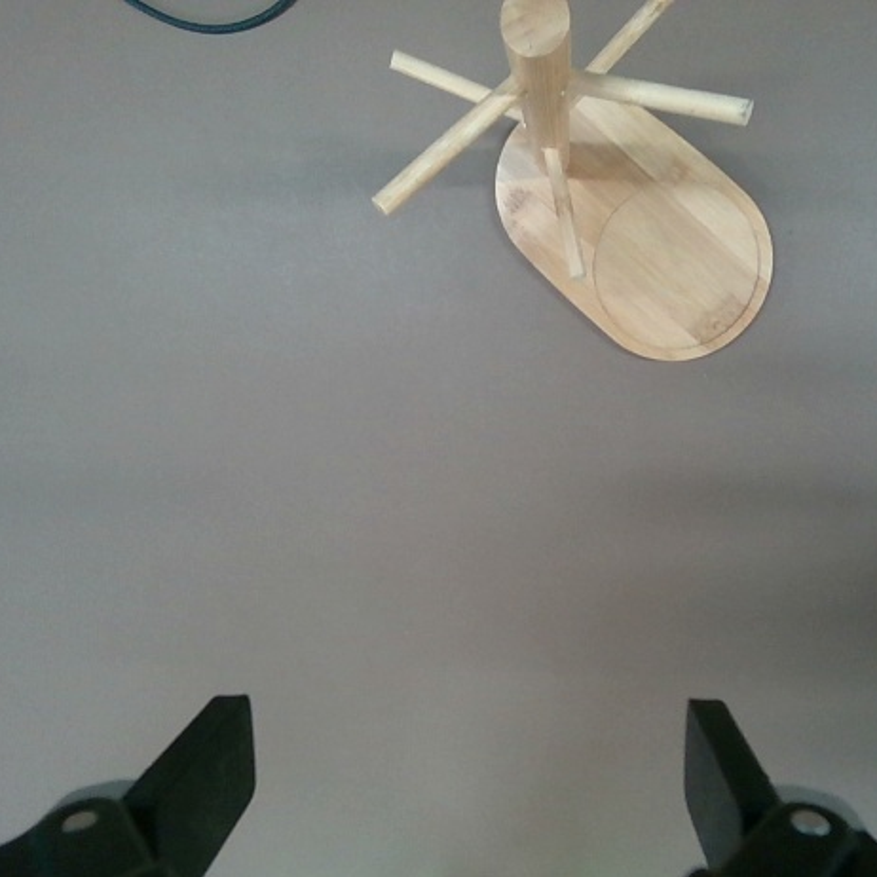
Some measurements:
**In this picture, the rack at x=661, y=238 is left of the gripper or right?
[1] left
[2] right**
2

**Is the gripper going to be short of the rack at x=661, y=238 even after moving 20 cm in the direction it points?
[1] No
[2] Yes**
2

**wrist camera vertical offset from the gripper's centerline to the rack at x=661, y=238
[1] down: 19.2 cm
[2] up: 19.2 cm**
2

